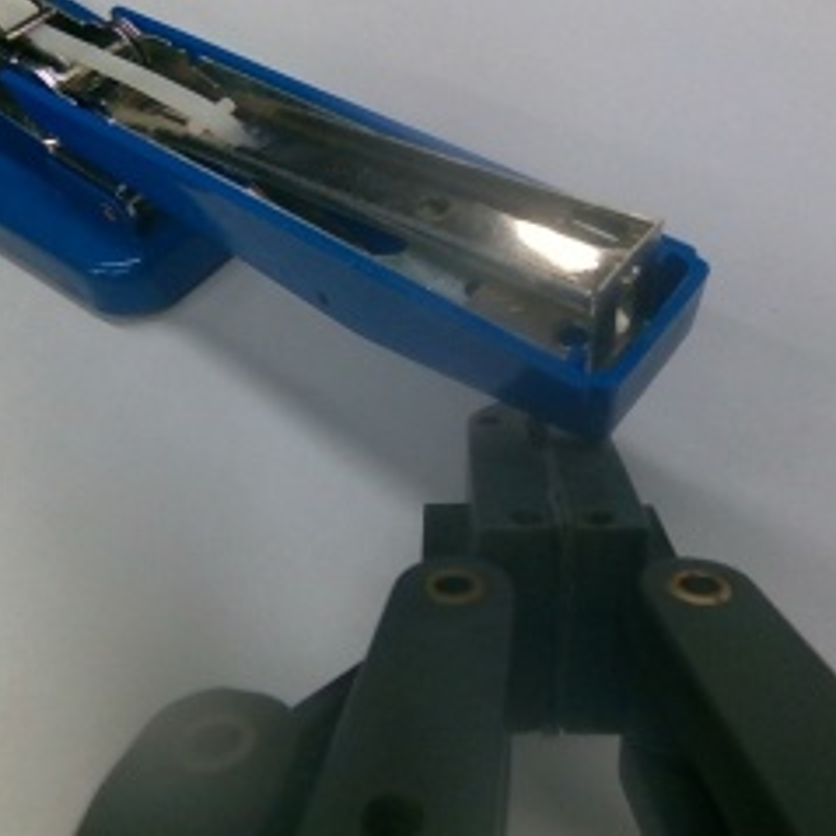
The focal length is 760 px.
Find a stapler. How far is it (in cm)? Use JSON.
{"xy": [120, 148], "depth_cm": 11.5}
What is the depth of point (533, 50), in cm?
17.5
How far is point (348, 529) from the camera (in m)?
0.11
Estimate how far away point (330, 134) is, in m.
0.11
